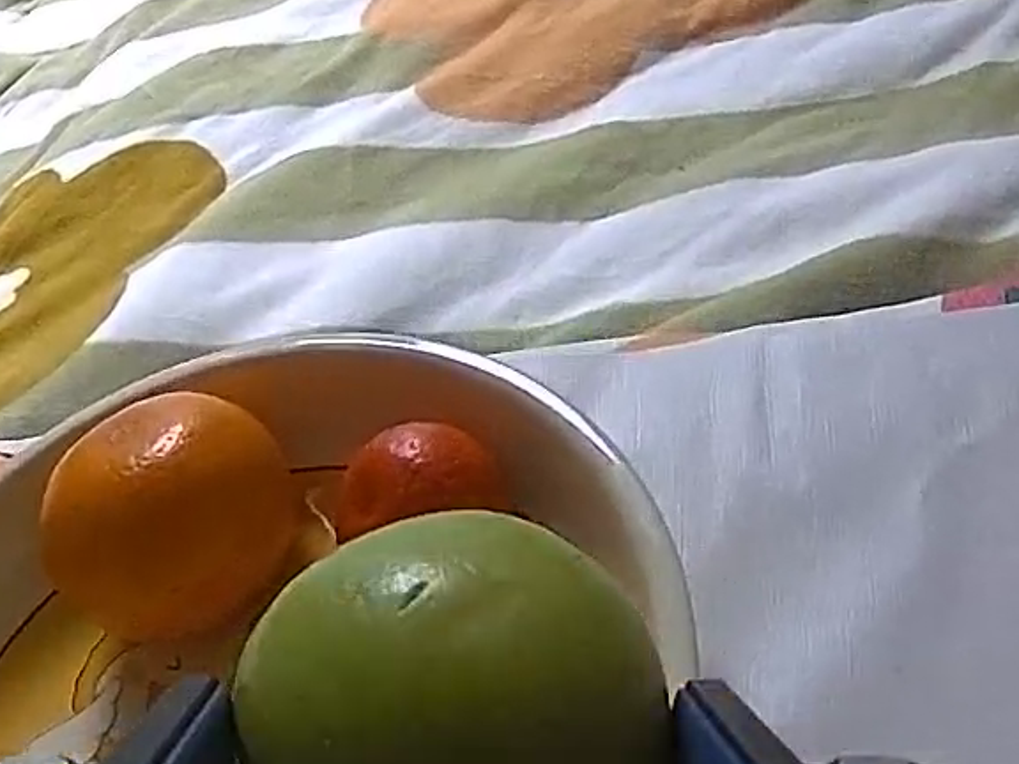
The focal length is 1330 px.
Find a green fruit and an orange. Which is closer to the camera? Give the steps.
Green fruit: at (446, 697), depth ≈ 12.5 cm
Orange: at (172, 513), depth ≈ 27.7 cm
Depths: 12.5 < 27.7
Closer to the camera: green fruit
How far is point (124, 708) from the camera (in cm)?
29.2
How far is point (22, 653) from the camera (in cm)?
31.2
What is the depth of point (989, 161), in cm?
56.2
